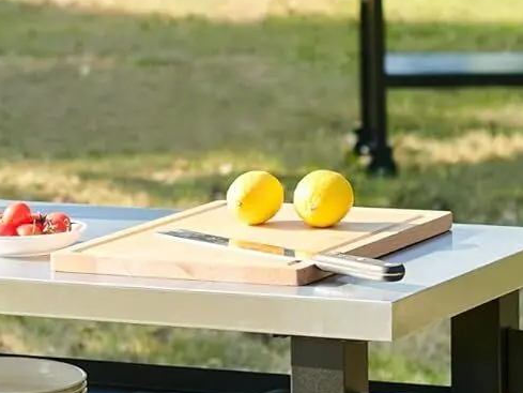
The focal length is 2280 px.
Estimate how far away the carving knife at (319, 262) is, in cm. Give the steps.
Edges: (163, 236), (405, 274)
True size across the view ≈ 33.2 cm
Size in the image = √((405 - 163)² + (274 - 236)²) = 245 px
Depth = focal length × true size / size in the image = 2280 × 33.2 / 245 = 309.0 cm
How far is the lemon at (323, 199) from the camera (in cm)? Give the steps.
Edges: (293, 199), (354, 199)
True size across the view ≈ 9.0 cm
Size in the image = 354 - 293 = 61 px
Depth = focal length × true size / size in the image = 2280 × 9.0 / 61 = 336.4 cm
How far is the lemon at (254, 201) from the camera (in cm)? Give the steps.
Edges: (225, 198), (284, 198)
True size across the view ≈ 8.7 cm
Size in the image = 284 - 225 = 59 px
Depth = focal length × true size / size in the image = 2280 × 8.7 / 59 = 336.2 cm
